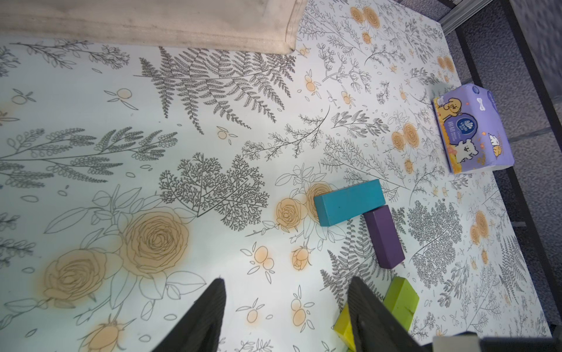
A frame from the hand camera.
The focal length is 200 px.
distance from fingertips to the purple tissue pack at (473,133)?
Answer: Approximately 39.8 cm.
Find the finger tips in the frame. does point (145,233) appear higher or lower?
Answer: Higher.
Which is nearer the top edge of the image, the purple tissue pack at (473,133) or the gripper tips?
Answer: The purple tissue pack at (473,133).
